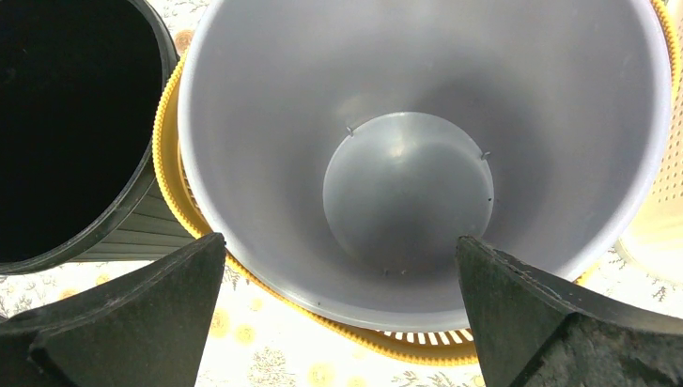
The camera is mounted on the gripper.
Depth reading at point (x=505, y=37)?
Answer: 11.5 inches
Compute the depth of point (x=494, y=313) in camera coordinates.
Answer: 4.4 inches
What's the depth of point (x=100, y=380) in this frame?
Answer: 2.9 inches
Looking at this photo, what's the depth of point (x=628, y=25)?
Answer: 7.8 inches
Which one's nearer, point (x=286, y=108) or point (x=571, y=165)?
Answer: point (x=571, y=165)
What's the camera depth reading for point (x=135, y=31)?
Answer: 13.3 inches
